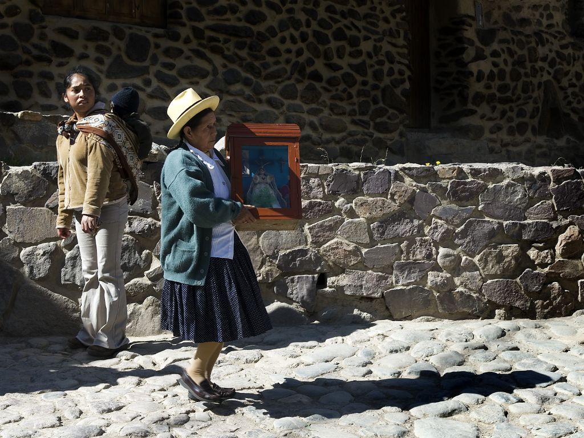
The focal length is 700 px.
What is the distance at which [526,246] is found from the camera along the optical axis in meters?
5.10

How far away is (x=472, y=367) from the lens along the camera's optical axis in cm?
399

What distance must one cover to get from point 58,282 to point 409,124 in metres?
5.94

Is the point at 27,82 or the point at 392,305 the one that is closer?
the point at 392,305

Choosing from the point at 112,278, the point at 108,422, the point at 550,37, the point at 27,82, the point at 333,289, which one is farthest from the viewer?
the point at 550,37

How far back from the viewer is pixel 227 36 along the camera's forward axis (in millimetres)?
7062

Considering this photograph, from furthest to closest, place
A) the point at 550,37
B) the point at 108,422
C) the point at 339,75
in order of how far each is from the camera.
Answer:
the point at 550,37 → the point at 339,75 → the point at 108,422

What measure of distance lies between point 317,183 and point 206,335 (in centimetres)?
194

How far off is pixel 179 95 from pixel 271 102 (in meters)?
4.15

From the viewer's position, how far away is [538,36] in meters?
10.0

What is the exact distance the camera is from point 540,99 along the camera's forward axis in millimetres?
10078

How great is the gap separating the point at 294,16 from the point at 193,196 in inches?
194

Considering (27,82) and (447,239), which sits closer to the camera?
(447,239)

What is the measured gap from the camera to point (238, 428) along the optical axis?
307cm

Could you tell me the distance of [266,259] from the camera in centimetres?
480

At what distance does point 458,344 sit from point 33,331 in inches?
105

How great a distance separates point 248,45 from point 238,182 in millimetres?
4278

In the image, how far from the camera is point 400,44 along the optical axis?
8406mm

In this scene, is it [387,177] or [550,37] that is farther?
[550,37]

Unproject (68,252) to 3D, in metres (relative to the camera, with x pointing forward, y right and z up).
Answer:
(4.47, -1.43, -0.22)

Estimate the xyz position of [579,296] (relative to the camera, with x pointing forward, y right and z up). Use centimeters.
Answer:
(517, 213, -58)

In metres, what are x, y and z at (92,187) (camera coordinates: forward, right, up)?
(3.80, -1.09, 0.17)

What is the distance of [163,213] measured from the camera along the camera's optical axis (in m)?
3.24
